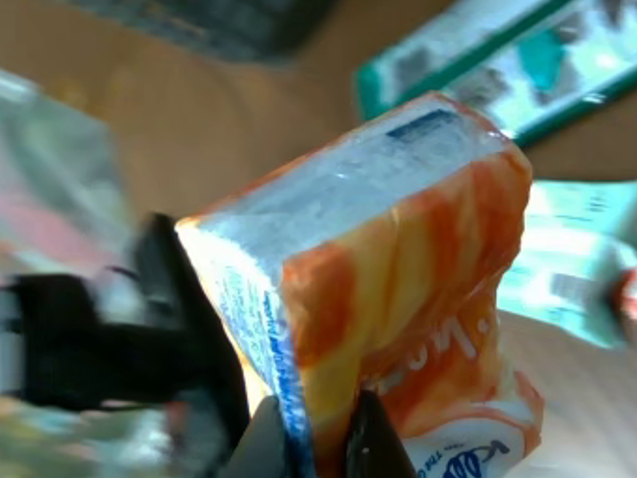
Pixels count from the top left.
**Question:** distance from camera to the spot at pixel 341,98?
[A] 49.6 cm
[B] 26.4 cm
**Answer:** A

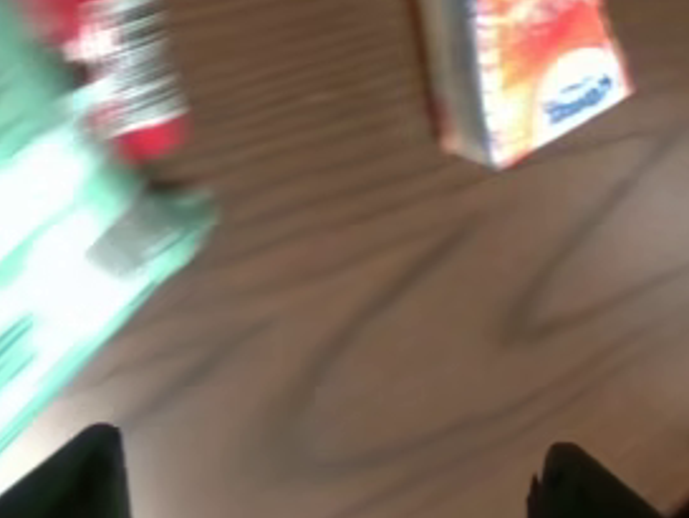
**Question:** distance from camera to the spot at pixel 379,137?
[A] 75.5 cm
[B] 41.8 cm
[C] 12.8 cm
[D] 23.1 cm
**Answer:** D

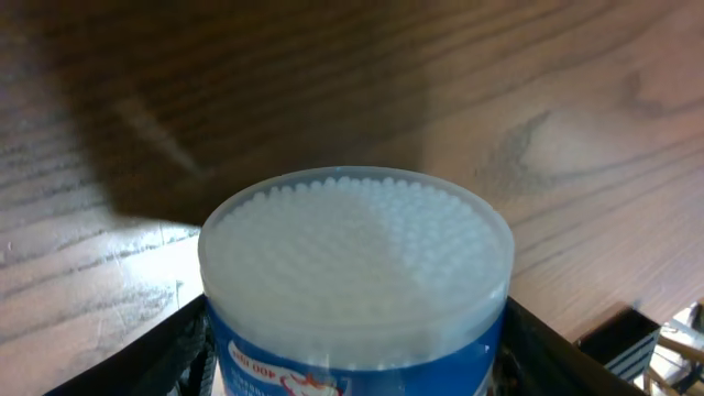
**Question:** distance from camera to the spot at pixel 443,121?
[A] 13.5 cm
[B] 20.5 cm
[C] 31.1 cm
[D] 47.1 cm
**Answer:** A

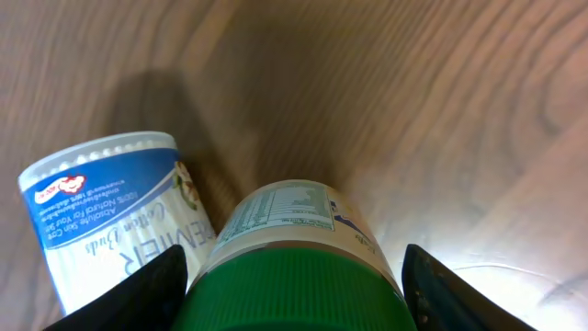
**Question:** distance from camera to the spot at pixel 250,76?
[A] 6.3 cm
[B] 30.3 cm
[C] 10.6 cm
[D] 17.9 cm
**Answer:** D

